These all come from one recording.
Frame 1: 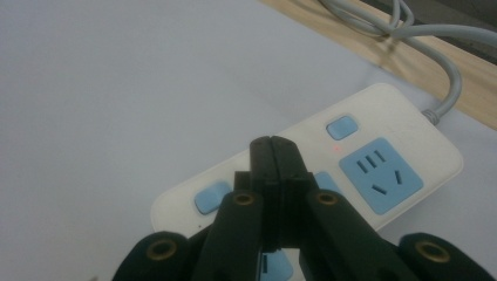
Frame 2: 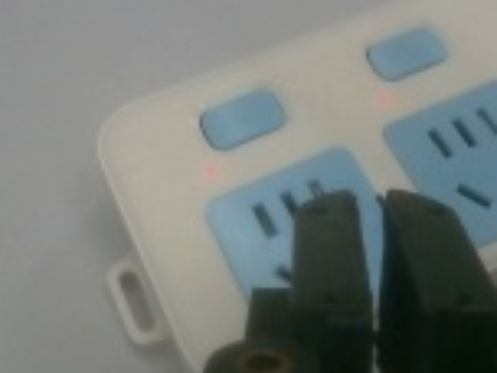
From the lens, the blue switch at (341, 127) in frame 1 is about 0.151 m away.
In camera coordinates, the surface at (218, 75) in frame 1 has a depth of 0.205 m.
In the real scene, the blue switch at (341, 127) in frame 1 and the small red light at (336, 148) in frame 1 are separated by 0.014 m, point to point.
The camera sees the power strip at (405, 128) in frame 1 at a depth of 0.151 m.
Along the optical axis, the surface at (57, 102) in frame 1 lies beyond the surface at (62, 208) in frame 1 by 0.034 m.
